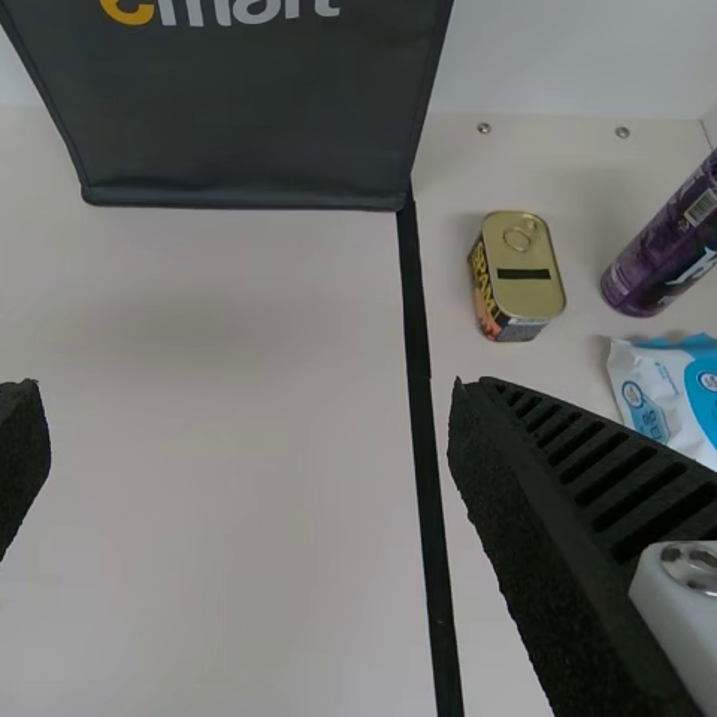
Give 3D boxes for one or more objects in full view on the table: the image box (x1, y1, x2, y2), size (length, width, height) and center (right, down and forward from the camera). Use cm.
gold tin can: [469, 211, 566, 342]; [10.1, 6.0, 4.8]; [12.4, -6.2, 50.1] cm

